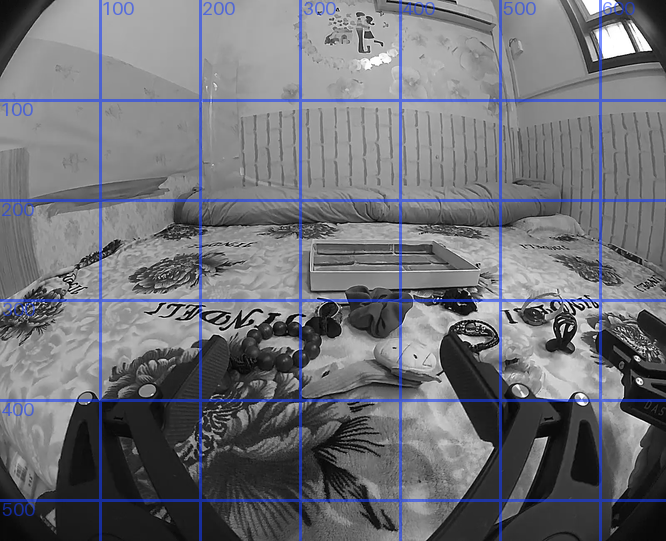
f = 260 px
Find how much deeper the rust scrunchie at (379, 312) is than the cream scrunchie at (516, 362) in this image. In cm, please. About 11.2 centimeters
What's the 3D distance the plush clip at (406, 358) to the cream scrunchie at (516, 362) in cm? About 12.9 centimeters
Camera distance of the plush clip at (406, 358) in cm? About 21.4 centimeters
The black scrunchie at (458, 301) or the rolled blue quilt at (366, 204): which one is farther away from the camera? The rolled blue quilt
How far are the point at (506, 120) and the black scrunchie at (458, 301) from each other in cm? About 166.1 centimeters
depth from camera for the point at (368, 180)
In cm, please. About 144.7 centimeters
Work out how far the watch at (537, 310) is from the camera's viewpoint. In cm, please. About 32.8 centimeters
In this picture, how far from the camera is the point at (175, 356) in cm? About 25.0 centimeters
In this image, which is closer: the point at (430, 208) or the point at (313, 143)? The point at (430, 208)
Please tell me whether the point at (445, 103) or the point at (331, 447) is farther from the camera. The point at (445, 103)
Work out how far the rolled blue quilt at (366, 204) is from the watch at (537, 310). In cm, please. About 83.4 centimeters
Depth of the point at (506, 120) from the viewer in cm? About 123.6 centimeters
